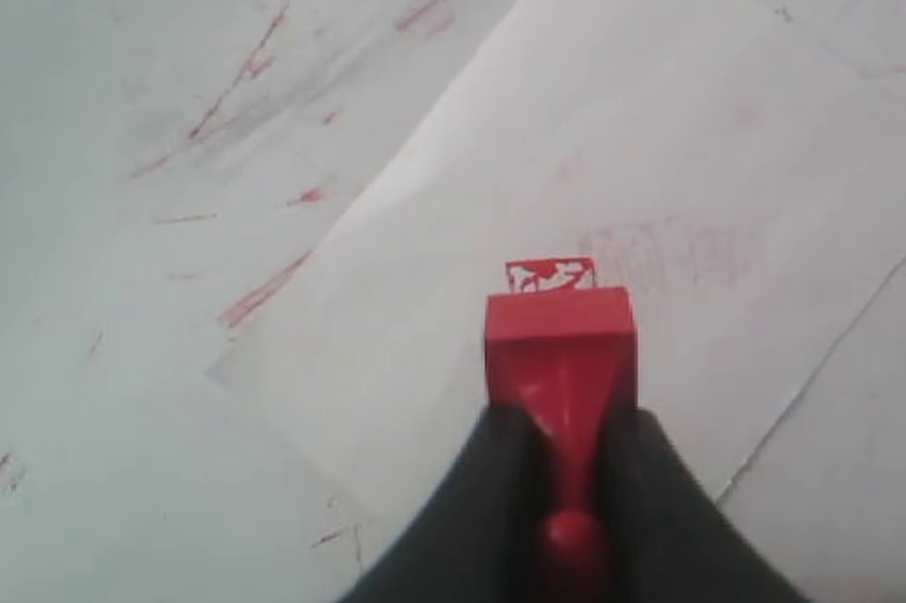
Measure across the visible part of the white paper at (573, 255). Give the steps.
Real size ≈ 10.4 cm
Endpoints: (419, 126), (775, 425)
Size in the image = √((775 - 419)² + (425 - 126)²) = 465 px
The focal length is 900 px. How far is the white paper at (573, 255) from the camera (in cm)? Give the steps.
Depth = focal length · real size / size in the image = 900 · 10.4 / 465 = 20.1 cm
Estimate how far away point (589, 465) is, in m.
0.110
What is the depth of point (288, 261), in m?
0.203
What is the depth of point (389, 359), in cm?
20.0
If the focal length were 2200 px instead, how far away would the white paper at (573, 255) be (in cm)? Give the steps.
Depth = focal length · real size / size in the image = 2200 · 10.4 / 465 = 49.2 cm
